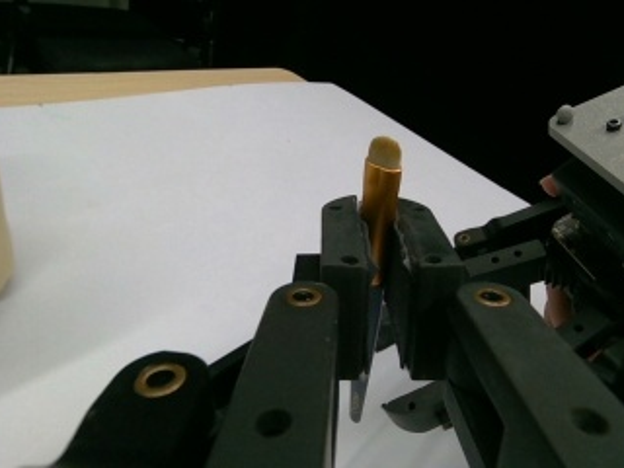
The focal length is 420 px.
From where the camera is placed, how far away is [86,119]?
0.381 metres

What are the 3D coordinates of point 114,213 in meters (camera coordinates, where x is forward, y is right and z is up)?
(0.302, -0.135, 0.014)

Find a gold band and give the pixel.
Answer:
(381,192)

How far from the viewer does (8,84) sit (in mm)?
430

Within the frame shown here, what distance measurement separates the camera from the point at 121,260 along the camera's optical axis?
27.1cm

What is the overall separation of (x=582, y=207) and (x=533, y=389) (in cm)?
11.2

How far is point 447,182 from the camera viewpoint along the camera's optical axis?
1.595 feet

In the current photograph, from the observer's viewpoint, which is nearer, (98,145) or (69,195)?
(69,195)

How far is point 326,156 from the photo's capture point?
45.1 centimetres

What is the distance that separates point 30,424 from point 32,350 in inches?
1.52

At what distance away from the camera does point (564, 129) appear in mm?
134

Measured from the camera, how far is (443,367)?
84 mm

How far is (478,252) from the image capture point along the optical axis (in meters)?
0.196

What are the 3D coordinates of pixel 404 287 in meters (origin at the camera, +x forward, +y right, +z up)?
(0.085, 0.019, -0.011)

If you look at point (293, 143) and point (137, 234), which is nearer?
point (137, 234)

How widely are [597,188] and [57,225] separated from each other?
0.966 ft

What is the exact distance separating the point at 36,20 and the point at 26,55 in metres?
0.156

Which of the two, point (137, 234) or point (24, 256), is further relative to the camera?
point (137, 234)
